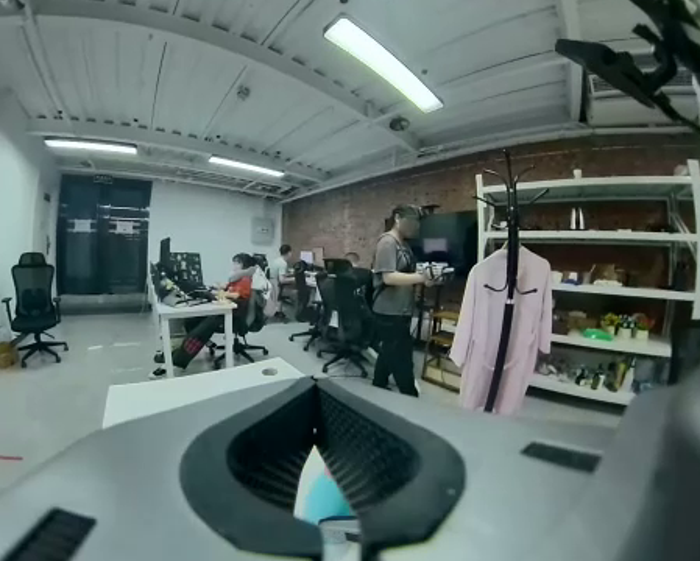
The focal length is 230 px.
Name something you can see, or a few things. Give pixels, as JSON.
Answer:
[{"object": "teal bottle", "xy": [320, 491]}]

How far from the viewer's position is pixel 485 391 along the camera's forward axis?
3.874 feet

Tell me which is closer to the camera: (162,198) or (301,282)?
(301,282)

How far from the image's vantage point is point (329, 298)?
2.321 metres

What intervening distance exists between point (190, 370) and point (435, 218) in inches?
123.41

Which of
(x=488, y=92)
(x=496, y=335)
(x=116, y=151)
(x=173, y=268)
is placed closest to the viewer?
(x=496, y=335)

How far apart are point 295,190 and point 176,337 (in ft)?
12.963

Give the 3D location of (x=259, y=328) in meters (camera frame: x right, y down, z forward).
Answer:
(-0.941, 0.516, 2.343)

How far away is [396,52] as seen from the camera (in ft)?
4.829

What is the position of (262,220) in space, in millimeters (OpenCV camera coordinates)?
(-2050, -1429, 5195)

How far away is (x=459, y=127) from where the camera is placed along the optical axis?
8.417ft

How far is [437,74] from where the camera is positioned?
170.9 cm

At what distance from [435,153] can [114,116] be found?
418.5 cm

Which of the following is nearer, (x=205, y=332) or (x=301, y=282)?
(x=205, y=332)

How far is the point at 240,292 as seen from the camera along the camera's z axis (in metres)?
2.097

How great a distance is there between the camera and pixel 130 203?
10.716 feet

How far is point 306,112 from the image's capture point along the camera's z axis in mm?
2376

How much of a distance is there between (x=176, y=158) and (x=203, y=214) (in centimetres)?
146.2
